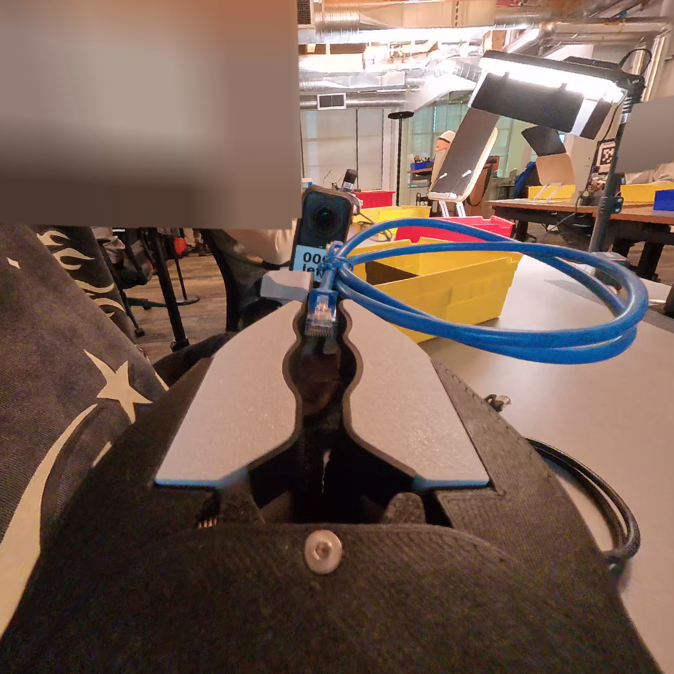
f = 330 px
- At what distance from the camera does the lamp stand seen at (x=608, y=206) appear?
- about 75.7 centimeters
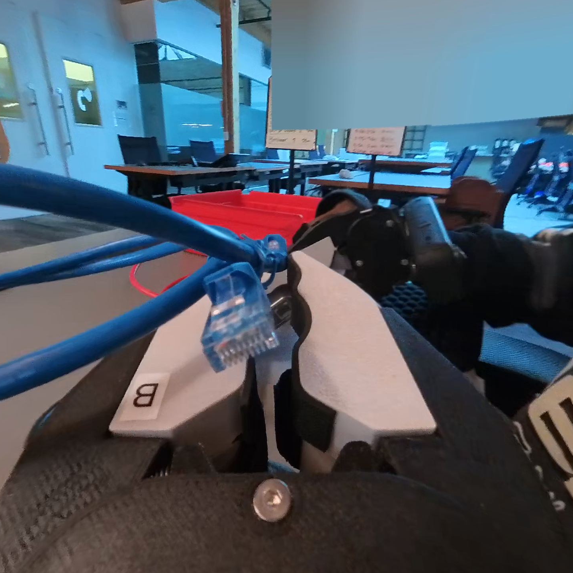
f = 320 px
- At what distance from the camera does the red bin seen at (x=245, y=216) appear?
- about 50.1 centimeters
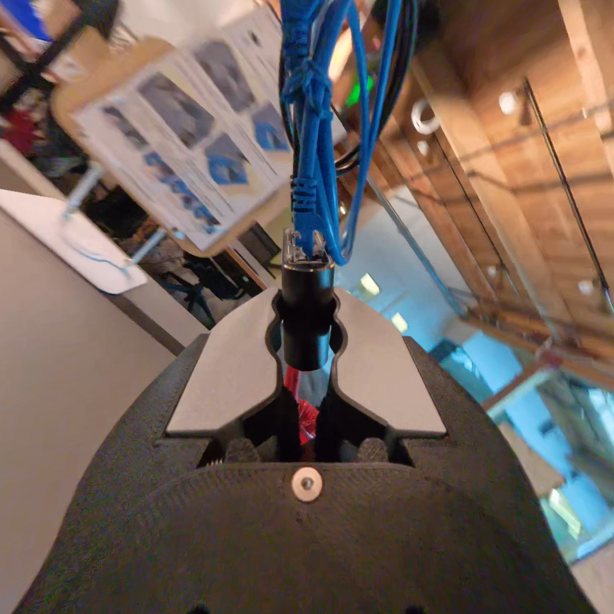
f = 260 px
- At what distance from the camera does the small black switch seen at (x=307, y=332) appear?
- about 11.4 centimeters
